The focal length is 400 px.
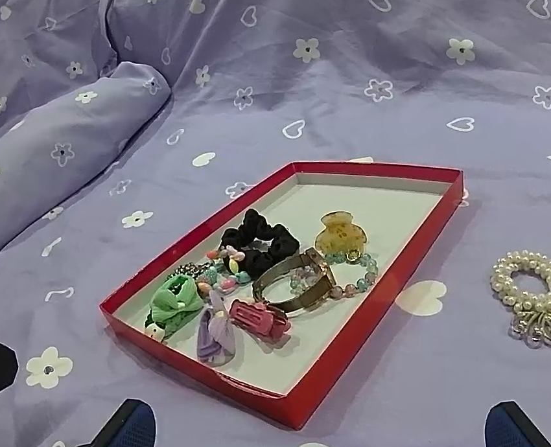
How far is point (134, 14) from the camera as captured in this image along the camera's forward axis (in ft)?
2.608

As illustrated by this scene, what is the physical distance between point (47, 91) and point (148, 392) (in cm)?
84.0

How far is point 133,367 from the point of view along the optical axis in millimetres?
272

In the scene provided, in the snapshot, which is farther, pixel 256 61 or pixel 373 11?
pixel 256 61

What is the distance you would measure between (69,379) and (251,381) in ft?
0.502

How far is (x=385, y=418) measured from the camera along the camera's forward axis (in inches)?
7.02

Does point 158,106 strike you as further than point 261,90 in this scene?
Yes

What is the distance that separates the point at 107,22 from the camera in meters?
0.843

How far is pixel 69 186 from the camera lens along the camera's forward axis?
0.661m

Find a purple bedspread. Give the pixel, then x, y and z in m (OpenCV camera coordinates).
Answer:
(439, 70), at (0.231, -0.233, 0.525)

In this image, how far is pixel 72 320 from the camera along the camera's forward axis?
0.335 metres

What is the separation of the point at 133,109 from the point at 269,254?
58.1 cm

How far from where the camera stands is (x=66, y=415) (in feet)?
0.655

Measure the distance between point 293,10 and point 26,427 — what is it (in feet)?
2.163

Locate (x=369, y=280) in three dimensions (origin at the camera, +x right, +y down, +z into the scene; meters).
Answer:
(0.068, 0.041, 0.283)

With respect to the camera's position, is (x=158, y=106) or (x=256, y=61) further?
(x=158, y=106)

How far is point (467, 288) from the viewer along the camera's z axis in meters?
0.250

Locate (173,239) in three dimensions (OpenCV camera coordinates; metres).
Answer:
(-0.113, 0.015, 0.433)
